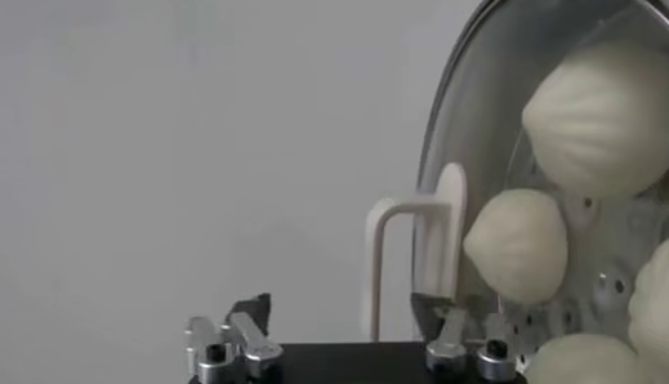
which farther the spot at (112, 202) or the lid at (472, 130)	spot at (112, 202)
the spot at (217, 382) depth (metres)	0.149
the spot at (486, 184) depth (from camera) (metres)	0.335
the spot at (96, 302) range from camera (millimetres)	540
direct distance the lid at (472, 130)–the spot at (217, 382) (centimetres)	25.2
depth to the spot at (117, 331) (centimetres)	54.5
